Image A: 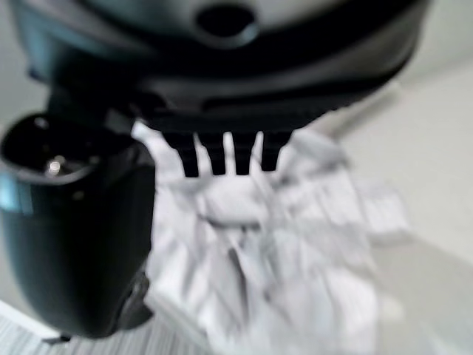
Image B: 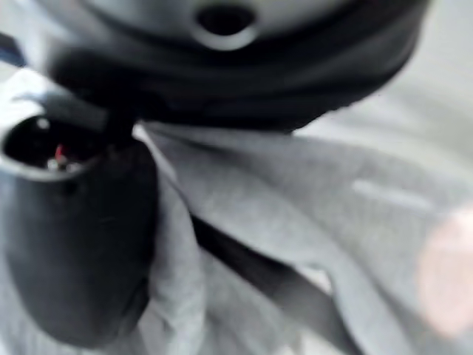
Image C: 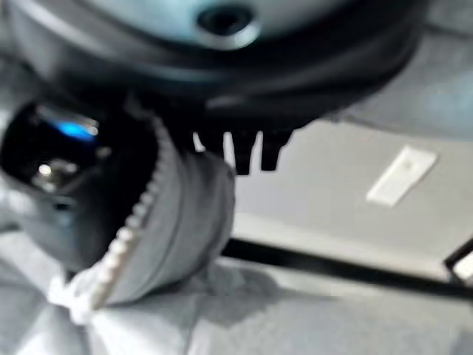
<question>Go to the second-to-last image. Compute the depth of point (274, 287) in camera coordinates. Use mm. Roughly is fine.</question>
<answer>84</answer>
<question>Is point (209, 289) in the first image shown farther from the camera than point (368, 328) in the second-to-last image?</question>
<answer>Yes</answer>
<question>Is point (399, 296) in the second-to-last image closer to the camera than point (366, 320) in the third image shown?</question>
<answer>Yes</answer>
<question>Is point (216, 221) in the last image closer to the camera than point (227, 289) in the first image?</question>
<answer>Yes</answer>
